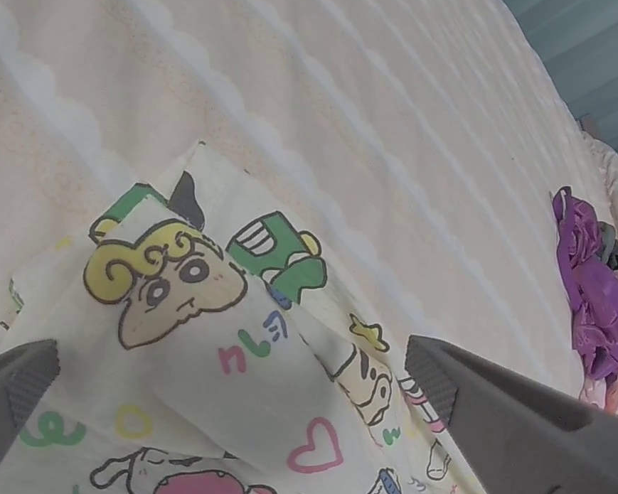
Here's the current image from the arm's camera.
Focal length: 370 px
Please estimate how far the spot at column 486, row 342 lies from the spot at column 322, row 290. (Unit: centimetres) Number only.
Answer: 19.0
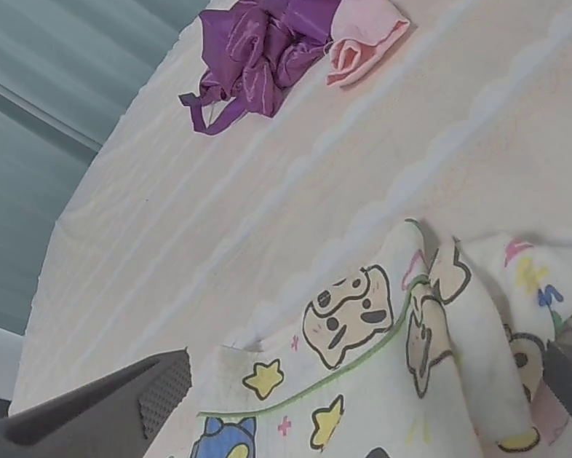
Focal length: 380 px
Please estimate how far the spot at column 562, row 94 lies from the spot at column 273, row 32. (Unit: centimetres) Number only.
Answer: 24.6
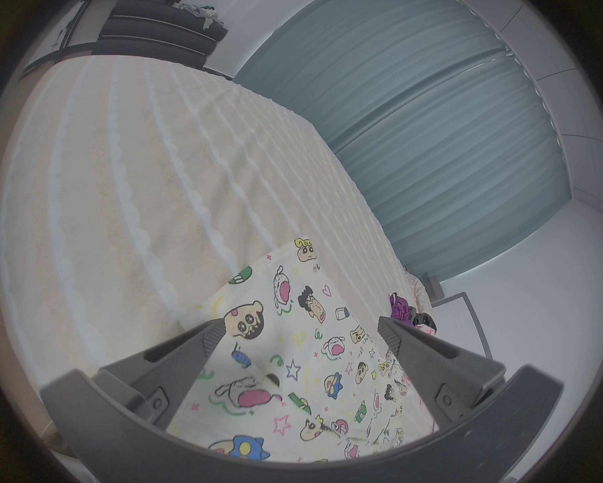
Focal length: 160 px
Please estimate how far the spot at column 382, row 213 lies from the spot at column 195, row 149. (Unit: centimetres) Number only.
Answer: 151.8
